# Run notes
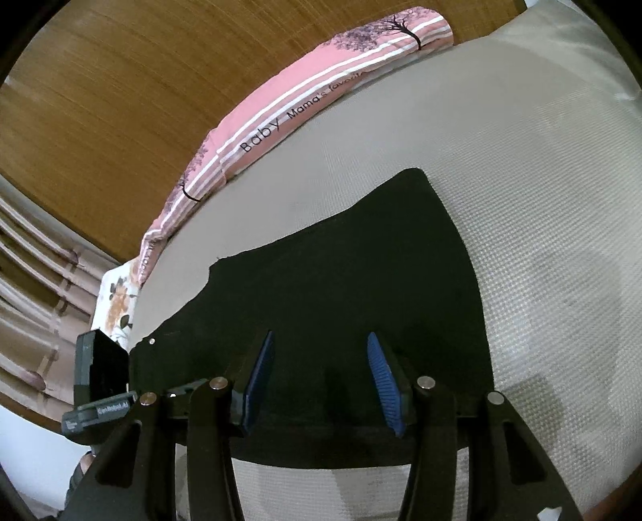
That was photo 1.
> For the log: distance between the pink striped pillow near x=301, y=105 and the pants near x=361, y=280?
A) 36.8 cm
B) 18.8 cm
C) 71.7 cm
A
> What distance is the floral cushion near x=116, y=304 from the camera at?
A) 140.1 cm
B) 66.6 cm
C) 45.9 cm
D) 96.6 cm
B
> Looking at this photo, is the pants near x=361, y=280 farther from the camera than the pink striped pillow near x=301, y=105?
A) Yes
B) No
B
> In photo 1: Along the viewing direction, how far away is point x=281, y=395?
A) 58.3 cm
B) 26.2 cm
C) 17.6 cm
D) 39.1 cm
C
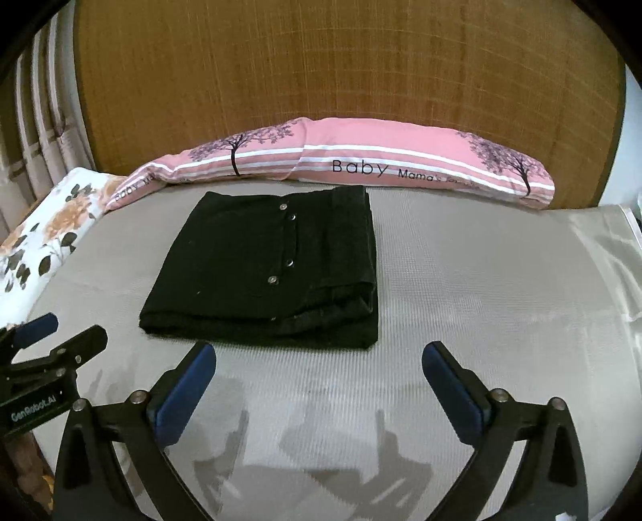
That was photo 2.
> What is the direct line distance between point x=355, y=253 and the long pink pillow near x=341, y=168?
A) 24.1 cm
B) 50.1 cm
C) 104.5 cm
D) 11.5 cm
A
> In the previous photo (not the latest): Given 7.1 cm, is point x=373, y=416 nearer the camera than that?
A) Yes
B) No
B
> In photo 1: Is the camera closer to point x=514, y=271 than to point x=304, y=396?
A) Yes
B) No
A
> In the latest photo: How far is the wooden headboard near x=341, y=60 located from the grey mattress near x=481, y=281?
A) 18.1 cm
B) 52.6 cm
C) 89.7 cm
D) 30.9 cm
B
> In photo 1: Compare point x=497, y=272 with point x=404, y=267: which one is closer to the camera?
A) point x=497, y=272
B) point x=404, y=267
A
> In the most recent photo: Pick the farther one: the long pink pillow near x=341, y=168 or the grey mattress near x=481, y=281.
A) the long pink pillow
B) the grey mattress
A
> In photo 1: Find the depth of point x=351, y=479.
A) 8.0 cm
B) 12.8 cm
B
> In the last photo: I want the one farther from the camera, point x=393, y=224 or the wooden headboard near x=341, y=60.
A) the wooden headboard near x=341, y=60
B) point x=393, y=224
A
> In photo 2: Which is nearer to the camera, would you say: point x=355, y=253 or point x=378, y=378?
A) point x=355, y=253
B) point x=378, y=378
B
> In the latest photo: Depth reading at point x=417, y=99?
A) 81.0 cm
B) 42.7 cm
B
